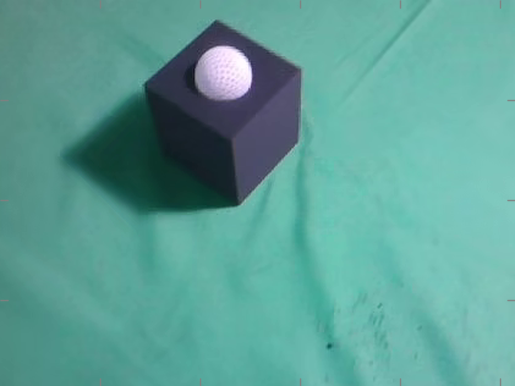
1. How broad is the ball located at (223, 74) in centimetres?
3.8 centimeters
